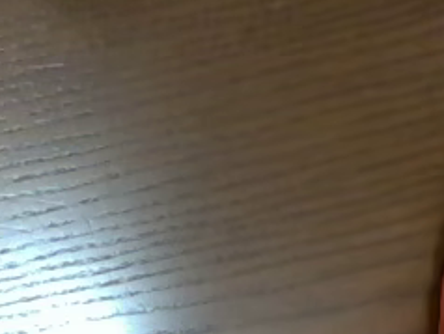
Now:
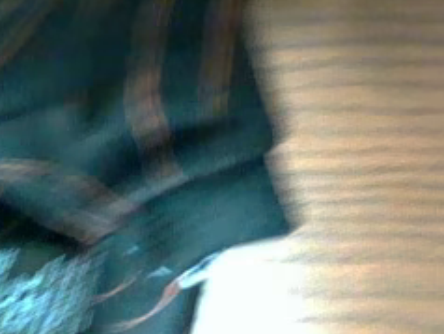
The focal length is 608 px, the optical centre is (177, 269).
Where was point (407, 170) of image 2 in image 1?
[62, 254]
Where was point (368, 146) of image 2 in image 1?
[22, 244]
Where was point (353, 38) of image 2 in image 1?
out of view
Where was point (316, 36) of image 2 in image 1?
out of view
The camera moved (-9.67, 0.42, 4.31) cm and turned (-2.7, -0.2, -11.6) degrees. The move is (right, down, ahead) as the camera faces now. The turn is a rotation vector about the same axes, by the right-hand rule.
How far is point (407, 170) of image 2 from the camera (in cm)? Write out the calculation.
Same point in image 1: (62, 254)
Lens distortion: small
Corrected for the turn = (62, 254) rotated by (2.7, 0.2, 11.6) degrees = (72, 203)
Disparity in x = 72 - 407 = -335 px
Pixels from centre = 72 - 177 = -105 px
Depth = (focal length · move right - pixels from centre · move ahead) / disparity = (608 · (-9.67) - (-105) · 4.31) / (-335) = (-5879.36 - (-452.55)) / (-335) = -5426.81 / (-335) = 16.2 cm
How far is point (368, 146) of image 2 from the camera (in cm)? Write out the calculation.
Same point in image 1: (22, 244)
Lens distortion: small
Corrected for the turn = (22, 244) rotated by (2.7, 0.2, 11.6) degrees = (35, 185)
Disparity in x = 35 - 368 = -333 px
Pixels from centre = 35 - 177 = -142 px
Depth = (focal length · move right - pixels from centre · move ahead) / disparity = (608 · (-9.67) - (-142) · 4.31) / (-333) = (-5879.36 - (-612.02)) / (-333) = -5267.34 / (-333) = 15.8 cm
